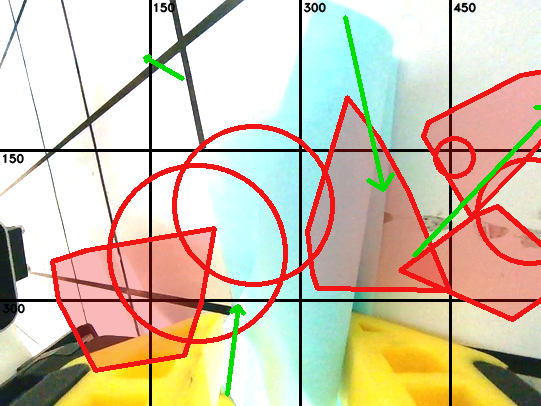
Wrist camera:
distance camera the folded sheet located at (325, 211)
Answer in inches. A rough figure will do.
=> 3 inches
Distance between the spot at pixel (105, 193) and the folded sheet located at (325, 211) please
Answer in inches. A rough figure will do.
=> 6 inches
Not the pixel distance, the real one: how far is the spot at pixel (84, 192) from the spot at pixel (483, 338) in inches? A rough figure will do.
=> 9 inches
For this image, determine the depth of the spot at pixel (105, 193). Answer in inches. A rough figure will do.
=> 8 inches
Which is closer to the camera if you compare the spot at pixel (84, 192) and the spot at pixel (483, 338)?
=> The spot at pixel (483, 338)
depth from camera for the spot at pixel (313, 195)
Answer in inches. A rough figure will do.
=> 3 inches
